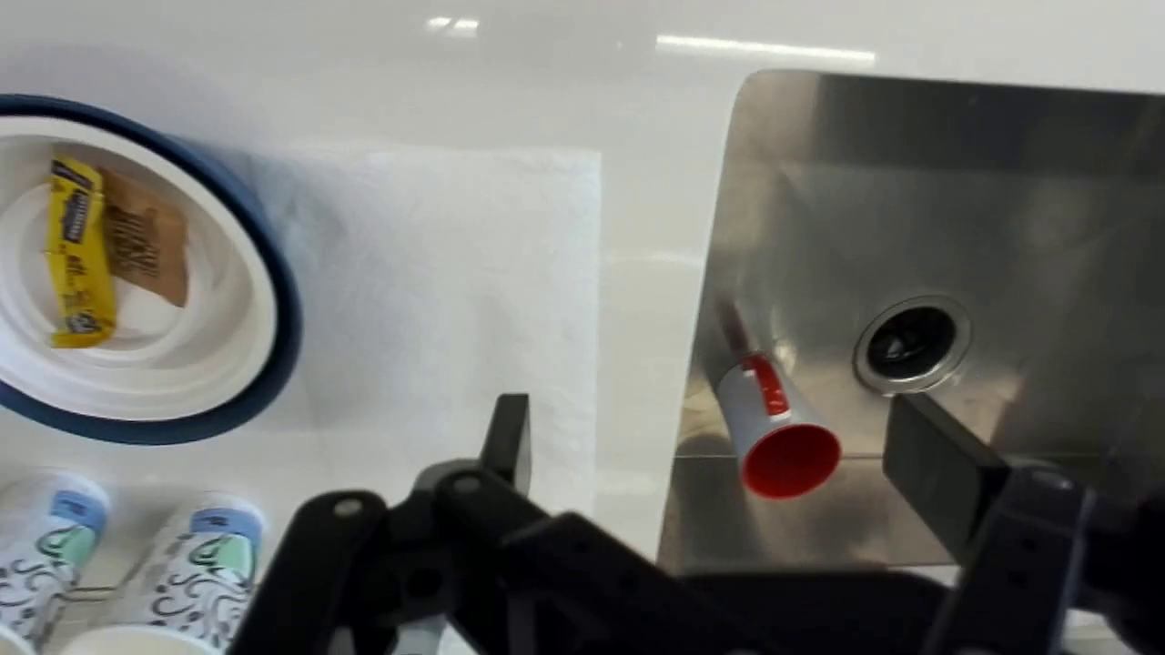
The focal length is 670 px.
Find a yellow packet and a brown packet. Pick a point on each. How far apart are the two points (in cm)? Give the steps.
Yellow packet: pixel (81, 260), depth ≈ 32.2 cm
Brown packet: pixel (146, 239), depth ≈ 32.3 cm
Gap across the image ≈ 3.2 cm
Depth gap = 32.3 − 32.2 = 0.1 cm
Total distance = √(gap across the image² + depth gap²) = √(3.2² + 0.1²) = 3.2 cm
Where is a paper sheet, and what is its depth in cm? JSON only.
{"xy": [445, 281], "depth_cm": 38.5}
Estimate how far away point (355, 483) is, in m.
0.462
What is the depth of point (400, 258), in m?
0.375
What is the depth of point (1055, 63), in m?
0.341
